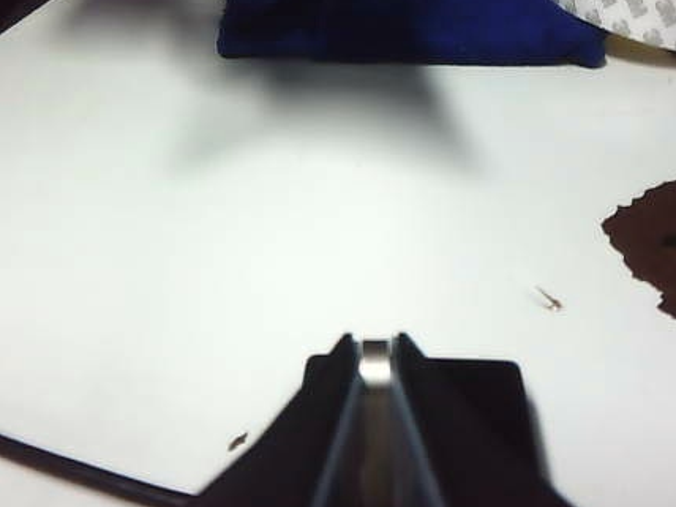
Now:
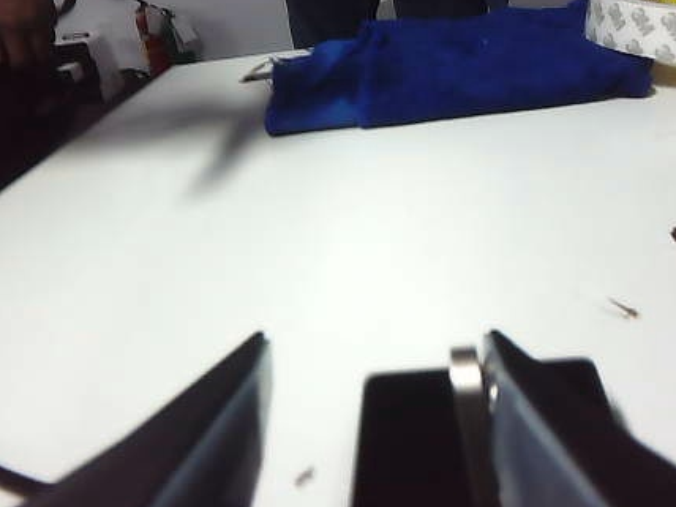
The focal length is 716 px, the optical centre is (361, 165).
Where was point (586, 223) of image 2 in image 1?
[525, 203]
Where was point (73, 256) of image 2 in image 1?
[6, 170]
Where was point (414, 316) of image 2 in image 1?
[352, 284]
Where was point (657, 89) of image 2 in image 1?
[608, 60]
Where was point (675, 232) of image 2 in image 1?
[605, 224]
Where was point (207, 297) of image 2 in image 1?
[147, 237]
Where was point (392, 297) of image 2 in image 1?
[332, 261]
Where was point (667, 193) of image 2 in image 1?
[602, 180]
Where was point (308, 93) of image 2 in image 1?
[263, 13]
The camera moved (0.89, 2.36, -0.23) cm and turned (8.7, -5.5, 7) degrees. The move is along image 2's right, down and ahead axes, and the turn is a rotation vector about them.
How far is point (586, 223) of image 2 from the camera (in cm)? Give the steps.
In image 1: (525, 203)
Lens distortion: small
With the camera's turn undone = (525, 203) rotated by (-8.7, 5.5, -7) degrees = (613, 290)
Disparity in y = 290 − 223 = 67 px
Pixels from centre = 290 − 165 = 125 px
Depth = (focal length × move down − pixels from centre × move ahead) / disparity = (716 × 2.36 − 125 × (-0.23)) / 67 = (1689.76 − (-28.75)) / 67 = 1718.51 / 67 = 25.6 cm
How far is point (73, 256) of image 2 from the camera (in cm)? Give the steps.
In image 1: (6, 170)
Lens distortion: small
With the camera's turn undone = (6, 170) rotated by (-8.7, 5.5, -7) degrees = (92, 315)
Disparity in y = 315 − 256 = 59 px
Pixels from centre = 315 − 165 = 150 px
Depth = (focal length × move down − pixels from centre × move ahead) / disparity = (716 × 2.36 − 150 × (-0.23)) / 59 = (1689.76 − (-34.5)) / 59 = 1724.26 / 59 = 29.2 cm
